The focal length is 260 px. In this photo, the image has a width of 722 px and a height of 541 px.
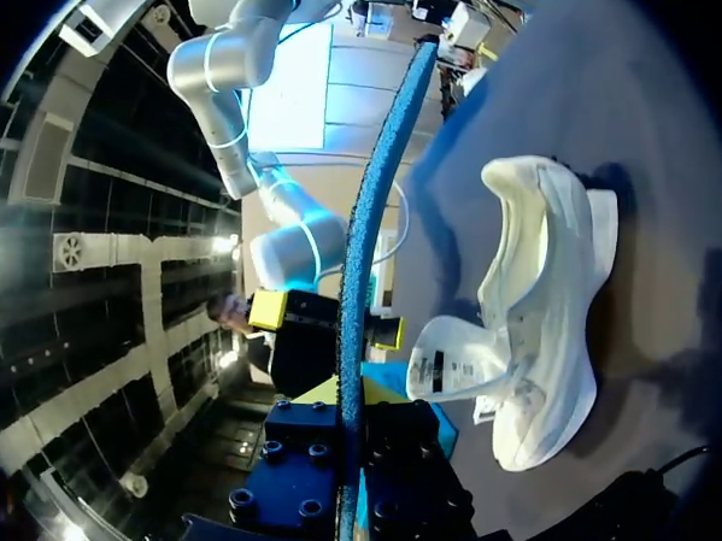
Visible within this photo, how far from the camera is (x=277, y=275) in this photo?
0.390 m

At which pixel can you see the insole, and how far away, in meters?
[367,260], 0.076 meters

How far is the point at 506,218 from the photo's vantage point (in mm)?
196

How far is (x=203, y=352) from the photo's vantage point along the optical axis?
16.784ft

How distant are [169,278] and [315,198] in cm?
391.9

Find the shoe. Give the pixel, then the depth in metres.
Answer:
(535, 310), 0.136 metres

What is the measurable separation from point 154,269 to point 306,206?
476.2 centimetres

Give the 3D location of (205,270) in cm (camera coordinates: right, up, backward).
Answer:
(-370.3, 2.8, -528.0)

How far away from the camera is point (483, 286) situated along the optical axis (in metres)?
0.191

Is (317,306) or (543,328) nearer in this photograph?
(543,328)

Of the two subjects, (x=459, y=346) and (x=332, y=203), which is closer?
(x=459, y=346)

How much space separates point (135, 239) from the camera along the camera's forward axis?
2.961 meters

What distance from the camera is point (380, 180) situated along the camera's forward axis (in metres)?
0.072

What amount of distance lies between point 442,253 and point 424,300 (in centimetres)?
14.9

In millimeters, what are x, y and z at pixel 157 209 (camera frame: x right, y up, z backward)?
(-3668, 1162, -3431)

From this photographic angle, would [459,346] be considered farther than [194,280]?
No

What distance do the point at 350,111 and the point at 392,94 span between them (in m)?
0.473

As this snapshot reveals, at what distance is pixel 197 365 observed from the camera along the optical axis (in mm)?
4825

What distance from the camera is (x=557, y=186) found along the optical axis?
0.450 feet
